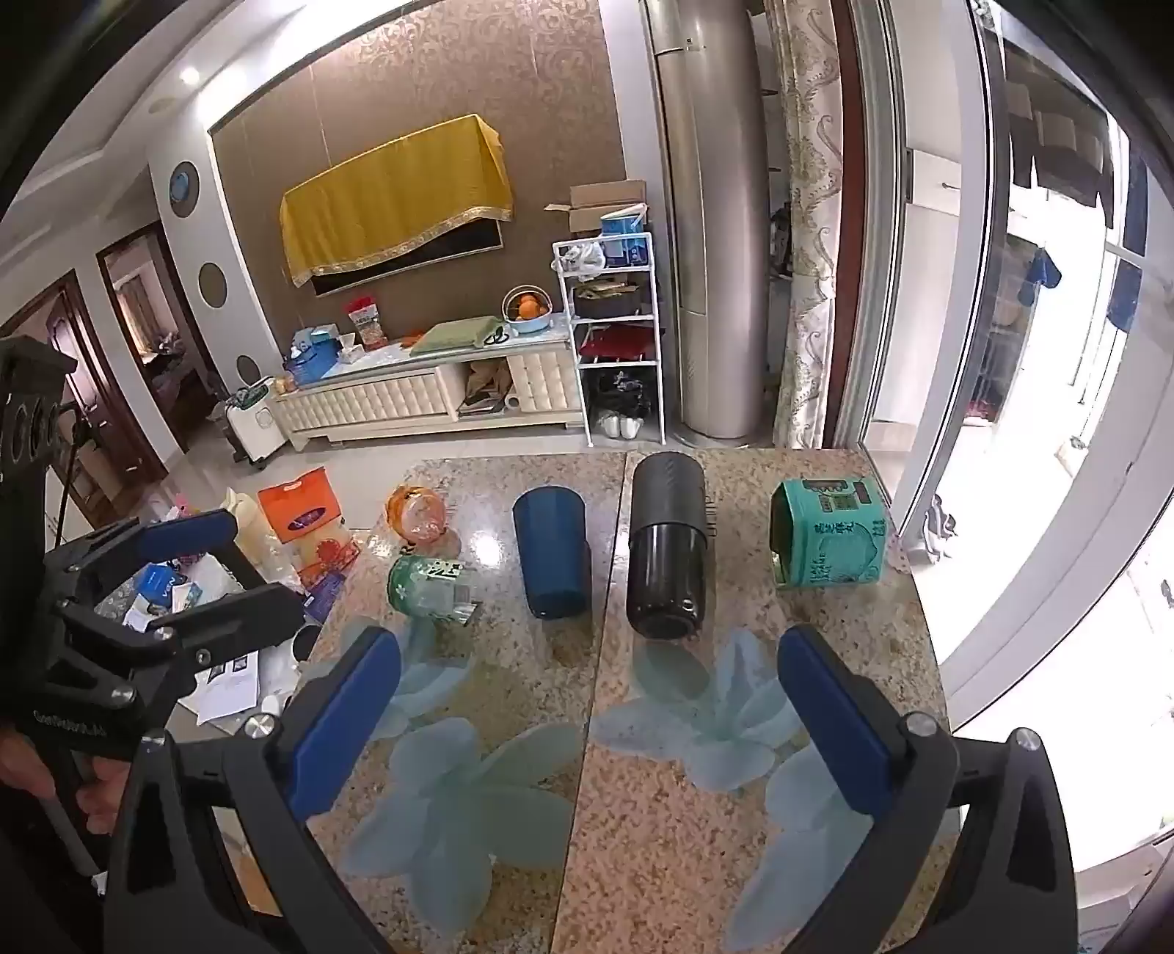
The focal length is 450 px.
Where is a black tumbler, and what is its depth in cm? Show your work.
Position in the image: (666, 538)
Endpoints: (629, 545), (706, 546)
Span in pixels = sqrt((706 - 629)^2 + (546 - 545)^2) = 77 px
Physical span ≈ 7.0 cm
Distance = focal length * physical span / span in pixels = 450 * 7.0 / 77 = 40.9 cm
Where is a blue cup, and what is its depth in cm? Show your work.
Position in the image: (548, 514)
Endpoints: (546, 486), (561, 618)
Span in pixels = sqrt((561 - 546)^2 + (618 - 486)^2) = 133 px
Physical span ≈ 13.0 cm
Distance = focal length * physical span / span in pixels = 450 * 13.0 / 133 = 44.0 cm
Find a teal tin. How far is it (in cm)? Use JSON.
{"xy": [829, 528], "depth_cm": 33.9}
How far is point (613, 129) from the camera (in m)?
1.306
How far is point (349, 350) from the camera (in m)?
1.946
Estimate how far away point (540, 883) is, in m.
0.247
